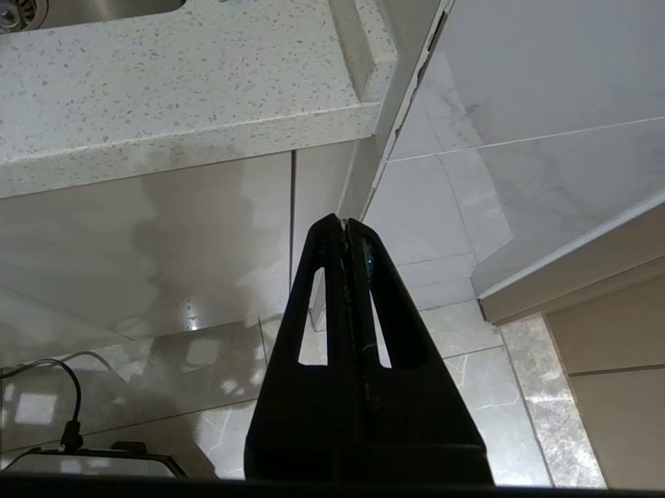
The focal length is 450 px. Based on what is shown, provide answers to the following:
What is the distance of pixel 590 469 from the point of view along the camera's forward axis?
101.5cm

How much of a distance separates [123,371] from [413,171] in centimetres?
84.0

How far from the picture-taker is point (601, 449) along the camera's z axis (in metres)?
1.005

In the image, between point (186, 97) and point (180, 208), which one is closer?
point (186, 97)

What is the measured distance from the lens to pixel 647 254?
0.651 metres

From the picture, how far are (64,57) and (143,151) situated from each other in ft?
0.278

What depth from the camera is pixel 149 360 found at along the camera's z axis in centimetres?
95.6

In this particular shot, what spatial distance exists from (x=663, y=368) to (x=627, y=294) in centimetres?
13.5

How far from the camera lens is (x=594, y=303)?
2.943 feet

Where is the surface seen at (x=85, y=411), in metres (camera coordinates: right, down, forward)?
(-0.531, 0.351, 0.928)

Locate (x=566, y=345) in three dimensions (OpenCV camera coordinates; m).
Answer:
(0.505, 0.209, 1.006)

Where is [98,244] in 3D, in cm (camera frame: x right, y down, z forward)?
(-22.8, -0.5, 42.2)

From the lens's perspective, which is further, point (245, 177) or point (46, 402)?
point (46, 402)

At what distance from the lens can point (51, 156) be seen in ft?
0.857

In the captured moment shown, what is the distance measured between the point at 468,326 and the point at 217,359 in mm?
565

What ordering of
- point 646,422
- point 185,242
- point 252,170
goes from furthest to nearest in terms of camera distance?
point 646,422 → point 185,242 → point 252,170

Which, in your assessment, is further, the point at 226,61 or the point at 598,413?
the point at 598,413

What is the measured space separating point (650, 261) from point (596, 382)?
410 mm

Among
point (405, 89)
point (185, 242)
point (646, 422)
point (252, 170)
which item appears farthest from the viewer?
point (646, 422)

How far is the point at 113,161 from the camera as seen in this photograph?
280 millimetres

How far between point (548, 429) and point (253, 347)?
67.3cm

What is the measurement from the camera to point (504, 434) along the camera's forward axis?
1.007 metres

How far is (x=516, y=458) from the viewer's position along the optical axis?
1.001m
